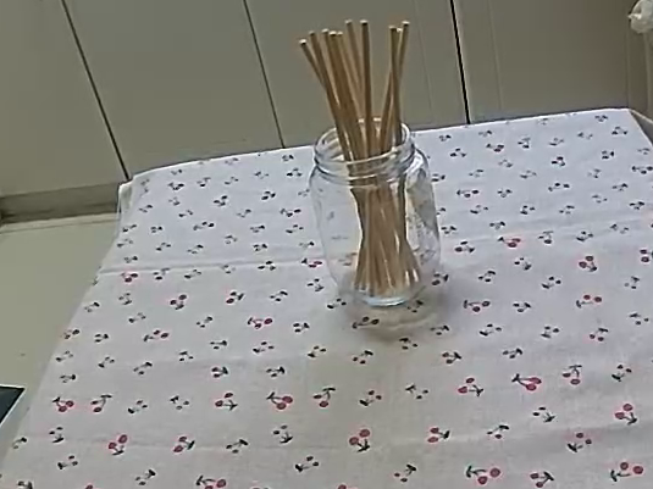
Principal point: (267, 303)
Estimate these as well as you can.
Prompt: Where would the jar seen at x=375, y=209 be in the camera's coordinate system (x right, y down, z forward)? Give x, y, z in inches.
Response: (2.6, -2.4, 19.3)

